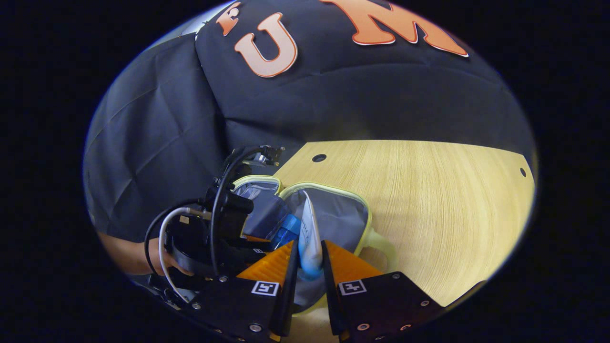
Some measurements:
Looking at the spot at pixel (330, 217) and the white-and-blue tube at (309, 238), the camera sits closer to the white-and-blue tube at (309, 238).
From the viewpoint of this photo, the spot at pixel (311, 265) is 10.5 cm away.
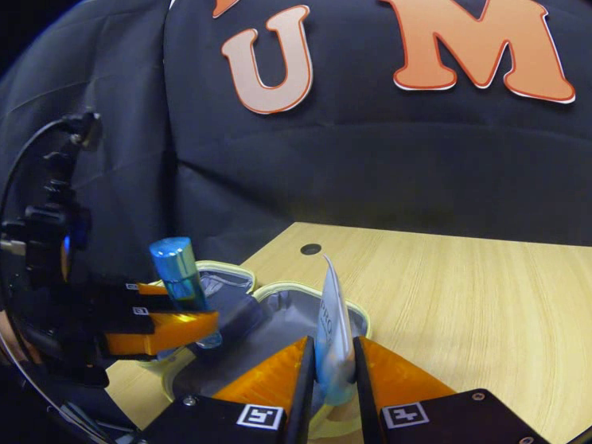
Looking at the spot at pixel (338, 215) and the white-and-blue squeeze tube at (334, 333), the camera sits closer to the white-and-blue squeeze tube at (334, 333).
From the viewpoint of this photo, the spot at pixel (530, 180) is 33.6 cm away.
